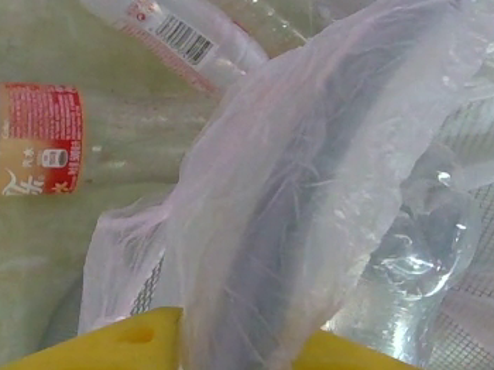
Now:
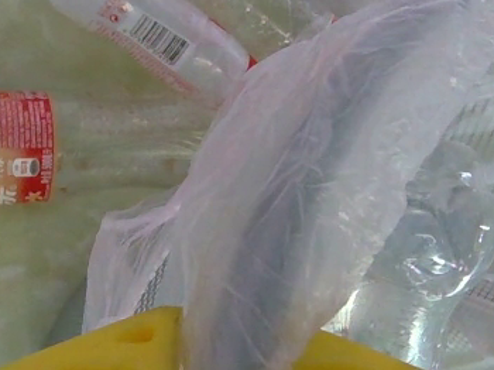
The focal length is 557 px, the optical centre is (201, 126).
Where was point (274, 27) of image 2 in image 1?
[294, 31]
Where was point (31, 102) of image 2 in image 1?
[61, 95]
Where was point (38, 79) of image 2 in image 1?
[64, 75]
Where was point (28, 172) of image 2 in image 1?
[57, 163]
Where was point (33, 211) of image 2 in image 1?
[56, 202]
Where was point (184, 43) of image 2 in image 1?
[208, 43]
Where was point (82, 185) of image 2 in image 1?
[104, 179]
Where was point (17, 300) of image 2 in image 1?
[39, 289]
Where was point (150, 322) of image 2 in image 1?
on the gripper
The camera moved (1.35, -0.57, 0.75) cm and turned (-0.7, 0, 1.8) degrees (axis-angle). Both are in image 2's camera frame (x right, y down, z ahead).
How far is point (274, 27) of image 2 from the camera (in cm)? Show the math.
Match in image 1: (294, 31)
Lens distortion: small
Corrected for the turn = (294, 31) rotated by (0.7, 0, -1.8) degrees = (291, 21)
Shift in x = 291 - 274 = 17 px
Pixels from centre = 291 - 201 = 90 px
Depth = (focal length · move right - pixels from centre · move ahead) / shift = (557 · 1.35 - 90 · 0.75) / 17 = (751.95 - 67.5) / 17 = 684.45 / 17 = 40.3 cm
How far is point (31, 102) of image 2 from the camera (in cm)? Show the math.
Match in image 1: (61, 95)
Lens distortion: small
Corrected for the turn = (61, 95) rotated by (0.7, 0, -1.8) degrees = (60, 93)
Shift in x = 60 - 31 = 29 px
Pixels from centre = 60 - 201 = -141 px
Depth = (focal length · move right - pixels from centre · move ahead) / shift = (557 · 1.35 - (-141) · 0.75) / 29 = (751.95 - (-105.75)) / 29 = 857.7 / 29 = 29.6 cm
